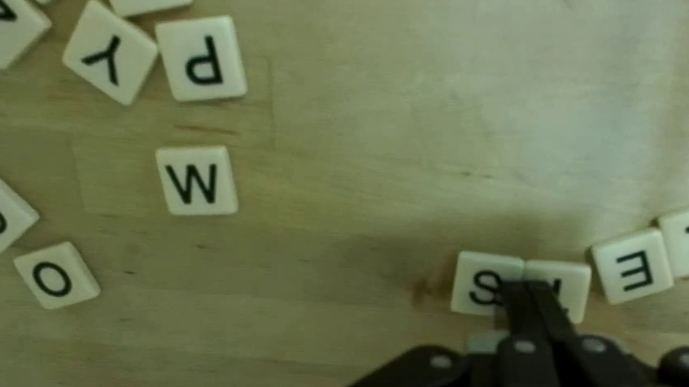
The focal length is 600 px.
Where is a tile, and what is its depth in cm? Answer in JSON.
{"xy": [197, 41], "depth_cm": 14.4}
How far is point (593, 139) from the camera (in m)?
0.154
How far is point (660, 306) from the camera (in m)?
0.175
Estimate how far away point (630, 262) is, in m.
0.165
